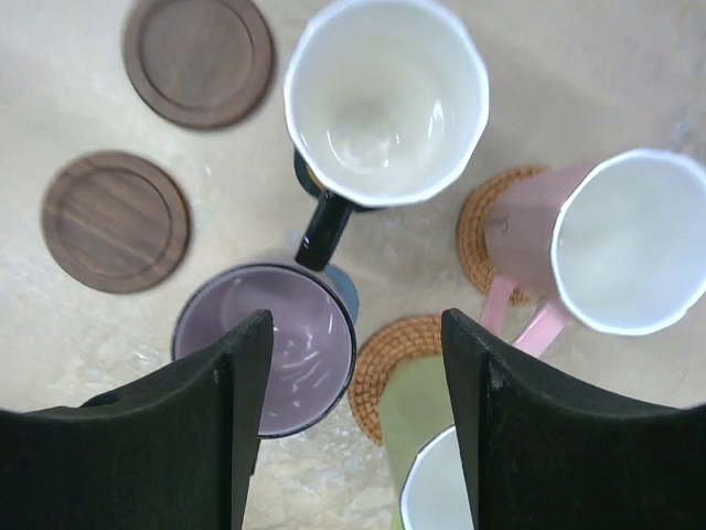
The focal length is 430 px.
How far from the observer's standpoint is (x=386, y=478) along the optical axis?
32.5 cm

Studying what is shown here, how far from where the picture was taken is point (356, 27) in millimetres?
178

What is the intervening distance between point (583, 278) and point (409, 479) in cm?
15.9

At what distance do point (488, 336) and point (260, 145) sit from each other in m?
0.217

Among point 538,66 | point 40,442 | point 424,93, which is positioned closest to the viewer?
point 40,442

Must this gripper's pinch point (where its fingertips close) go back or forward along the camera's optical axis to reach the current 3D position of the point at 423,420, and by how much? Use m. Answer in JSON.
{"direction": "forward", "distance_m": 0.066}

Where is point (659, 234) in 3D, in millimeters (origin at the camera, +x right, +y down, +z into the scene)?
(153, -19, 220)

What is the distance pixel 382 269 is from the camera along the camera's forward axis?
301 millimetres

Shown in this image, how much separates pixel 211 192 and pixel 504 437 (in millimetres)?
247

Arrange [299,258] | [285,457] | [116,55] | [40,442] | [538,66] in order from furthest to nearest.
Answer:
[285,457]
[538,66]
[116,55]
[299,258]
[40,442]

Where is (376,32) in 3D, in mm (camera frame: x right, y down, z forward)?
(7, -102, 185)

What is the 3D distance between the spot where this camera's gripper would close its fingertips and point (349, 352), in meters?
0.073

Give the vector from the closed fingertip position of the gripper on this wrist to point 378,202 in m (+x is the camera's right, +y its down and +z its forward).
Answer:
(0.009, -0.044, 0.030)

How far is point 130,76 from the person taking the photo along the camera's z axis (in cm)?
26.2

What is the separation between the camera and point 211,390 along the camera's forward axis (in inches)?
3.48

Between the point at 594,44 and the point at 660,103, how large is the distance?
0.213ft

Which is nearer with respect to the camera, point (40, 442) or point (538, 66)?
point (40, 442)

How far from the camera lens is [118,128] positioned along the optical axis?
26.9 centimetres

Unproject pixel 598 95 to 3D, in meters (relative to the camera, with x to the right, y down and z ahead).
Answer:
(0.166, -0.122, 0.299)

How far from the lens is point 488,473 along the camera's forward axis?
97mm

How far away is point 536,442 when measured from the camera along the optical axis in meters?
0.070

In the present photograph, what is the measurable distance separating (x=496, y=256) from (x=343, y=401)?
0.149m

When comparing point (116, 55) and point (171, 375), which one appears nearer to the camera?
point (171, 375)

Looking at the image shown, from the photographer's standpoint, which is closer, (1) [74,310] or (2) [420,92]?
(2) [420,92]

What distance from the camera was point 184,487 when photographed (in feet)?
0.246

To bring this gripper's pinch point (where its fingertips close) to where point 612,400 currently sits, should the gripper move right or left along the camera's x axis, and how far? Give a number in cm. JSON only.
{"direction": "right", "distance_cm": 4.3}
